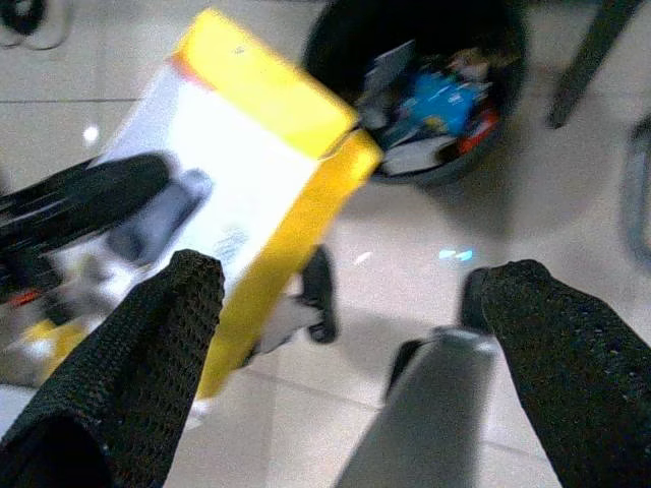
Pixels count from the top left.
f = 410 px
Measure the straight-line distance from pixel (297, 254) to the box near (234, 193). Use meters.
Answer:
0.046
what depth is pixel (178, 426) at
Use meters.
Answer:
0.075
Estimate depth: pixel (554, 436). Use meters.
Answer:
0.074
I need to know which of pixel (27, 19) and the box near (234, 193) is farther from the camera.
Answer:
pixel (27, 19)
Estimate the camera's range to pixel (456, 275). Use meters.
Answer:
0.662
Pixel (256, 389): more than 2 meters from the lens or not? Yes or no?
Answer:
No
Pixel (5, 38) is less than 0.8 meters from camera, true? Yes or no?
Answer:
No
